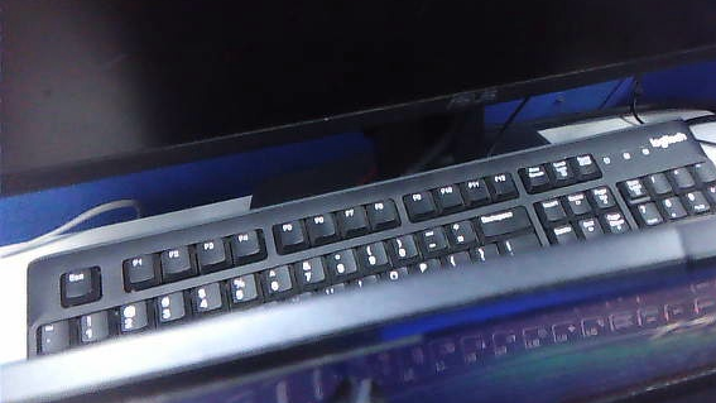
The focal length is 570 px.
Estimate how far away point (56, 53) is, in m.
0.233
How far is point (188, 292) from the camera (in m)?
0.321
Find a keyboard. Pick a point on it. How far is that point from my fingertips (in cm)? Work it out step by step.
Where the fingertips would meet: at (358, 384), depth ~ 9.5 cm
Keyboard: at (528, 202), depth ~ 37.9 cm
Ahead = object depth - fingertip depth = 37.9 - 9.5 = 28.4 cm
Right of the fingertips ~ 8.4 cm
Down from the fingertips ~ -0.6 cm
Straight-line distance = sqrt(ahead**2 + right**2 + down**2) = sqrt(28.4**2 + 8.4**2 + (-0.6)**2) = 29.6 cm
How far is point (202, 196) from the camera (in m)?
0.466
